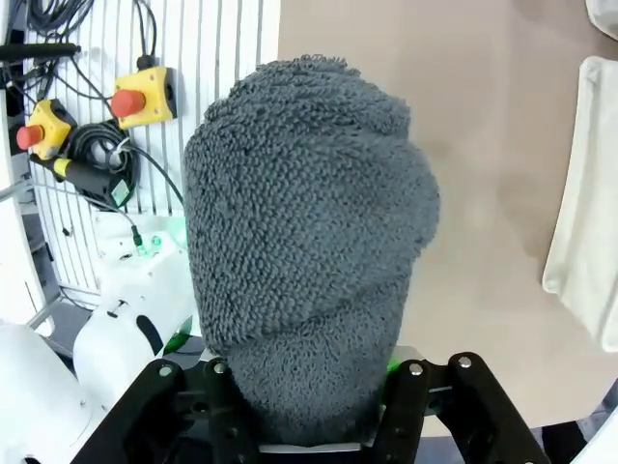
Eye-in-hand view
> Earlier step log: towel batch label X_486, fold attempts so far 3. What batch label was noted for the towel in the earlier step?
X_486
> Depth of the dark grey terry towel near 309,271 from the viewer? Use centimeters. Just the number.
8.3
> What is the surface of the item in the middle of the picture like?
Looped and nubbly, like terry cloth
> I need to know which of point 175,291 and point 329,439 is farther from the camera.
point 175,291
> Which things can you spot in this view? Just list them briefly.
Grey towel, black gripper, yellow boxes with red buttons, cables, white robot arm, cream cloths, tan tabletop
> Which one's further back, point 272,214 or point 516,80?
point 516,80
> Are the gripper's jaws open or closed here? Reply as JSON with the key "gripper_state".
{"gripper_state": "open"}
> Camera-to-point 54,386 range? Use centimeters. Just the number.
24.8
